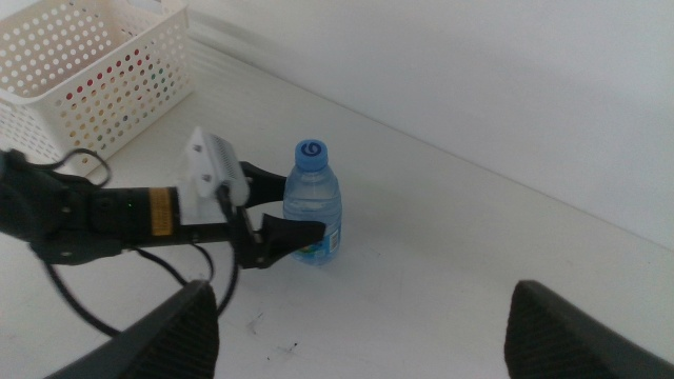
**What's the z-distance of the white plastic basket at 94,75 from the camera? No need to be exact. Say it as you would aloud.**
fifty-seven centimetres

